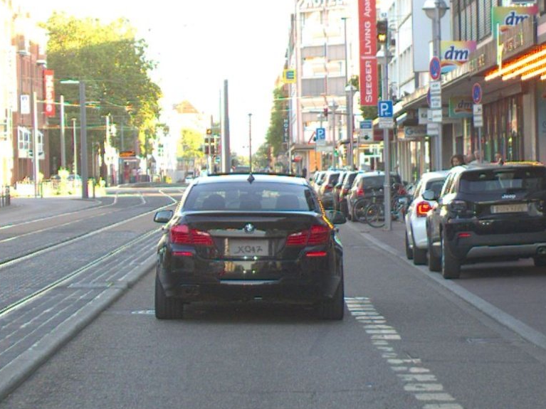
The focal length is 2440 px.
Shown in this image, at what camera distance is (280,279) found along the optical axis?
2311cm

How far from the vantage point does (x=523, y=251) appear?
3283cm

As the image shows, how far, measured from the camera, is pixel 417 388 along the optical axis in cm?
1678

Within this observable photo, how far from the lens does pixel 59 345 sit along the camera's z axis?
19725mm

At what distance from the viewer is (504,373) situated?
1778cm

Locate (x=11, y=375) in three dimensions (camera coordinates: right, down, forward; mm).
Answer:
(-1806, 1176, 16815)

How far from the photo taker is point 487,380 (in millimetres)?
17213

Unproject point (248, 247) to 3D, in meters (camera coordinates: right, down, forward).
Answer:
(-0.24, 0.41, 23.11)

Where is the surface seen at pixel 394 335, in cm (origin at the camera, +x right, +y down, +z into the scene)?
(109, 117, 2195)

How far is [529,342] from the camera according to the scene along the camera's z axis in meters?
21.4

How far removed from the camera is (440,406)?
15.4 metres

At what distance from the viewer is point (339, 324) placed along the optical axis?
2354cm
